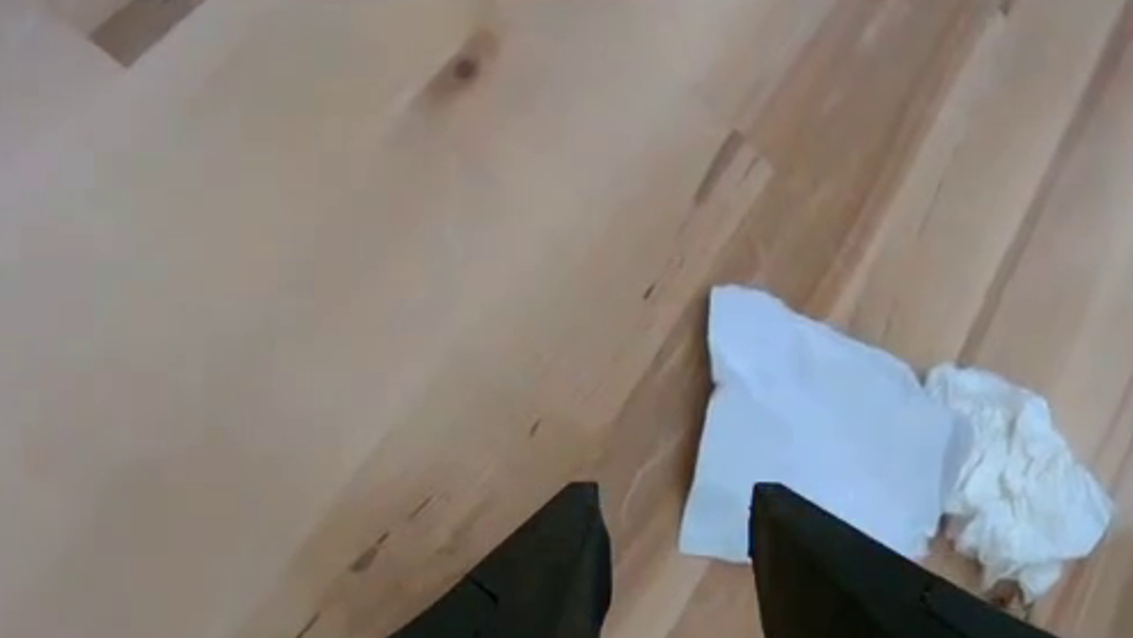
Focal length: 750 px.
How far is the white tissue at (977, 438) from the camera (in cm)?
23.3
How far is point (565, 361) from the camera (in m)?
0.188
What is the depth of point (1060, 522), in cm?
22.7
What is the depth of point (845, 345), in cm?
21.3
